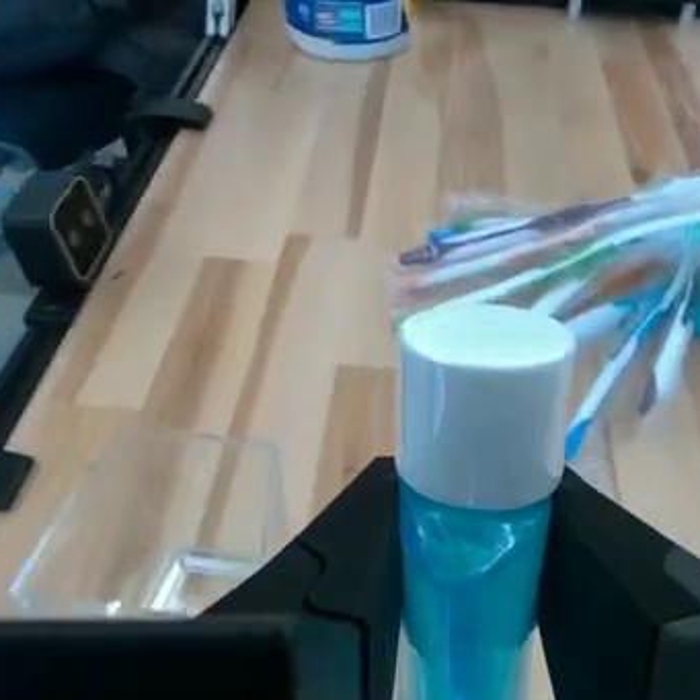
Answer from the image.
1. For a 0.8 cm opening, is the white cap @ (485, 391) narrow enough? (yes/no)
no
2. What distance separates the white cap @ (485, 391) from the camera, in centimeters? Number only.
7.9
